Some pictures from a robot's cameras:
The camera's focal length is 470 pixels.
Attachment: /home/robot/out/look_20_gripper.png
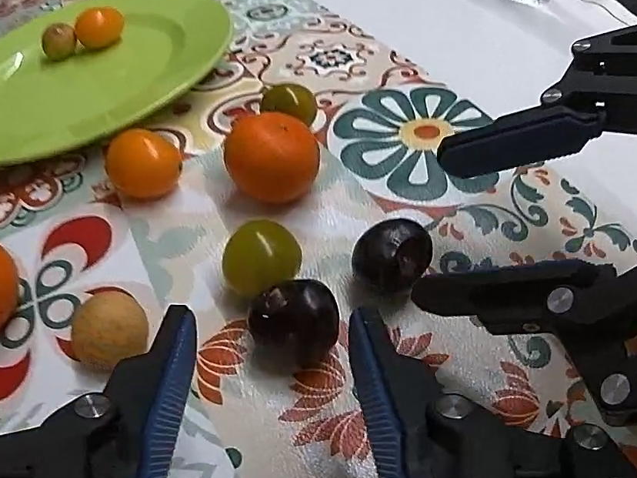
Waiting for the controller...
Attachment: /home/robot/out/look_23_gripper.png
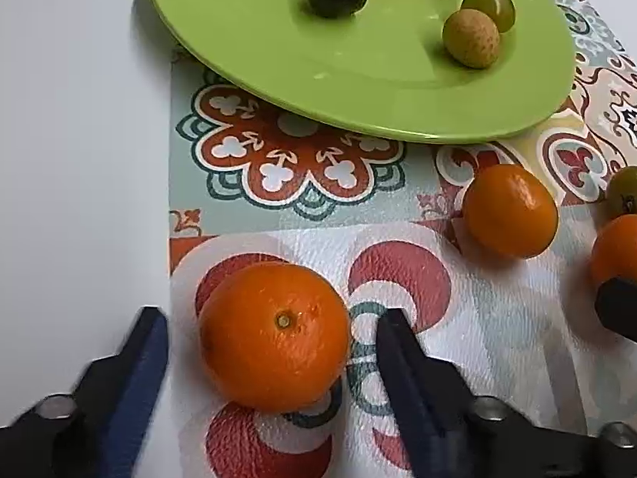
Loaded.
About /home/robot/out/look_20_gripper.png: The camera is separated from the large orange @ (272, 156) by eighteen centimetres.
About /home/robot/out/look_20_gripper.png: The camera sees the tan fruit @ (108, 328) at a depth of fourteen centimetres.
